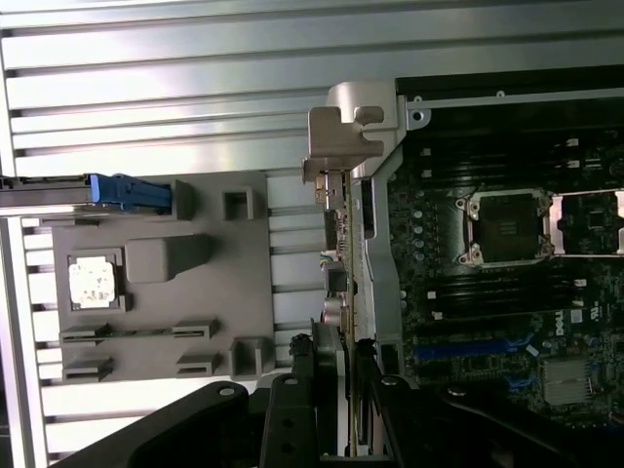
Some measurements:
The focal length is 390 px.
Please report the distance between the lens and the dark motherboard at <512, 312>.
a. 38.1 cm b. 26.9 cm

a.

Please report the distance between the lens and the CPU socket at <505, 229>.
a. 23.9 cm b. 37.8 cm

b.

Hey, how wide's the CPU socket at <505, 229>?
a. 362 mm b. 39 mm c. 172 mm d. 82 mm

d.

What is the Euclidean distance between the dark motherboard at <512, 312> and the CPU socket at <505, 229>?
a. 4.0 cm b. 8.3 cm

b.

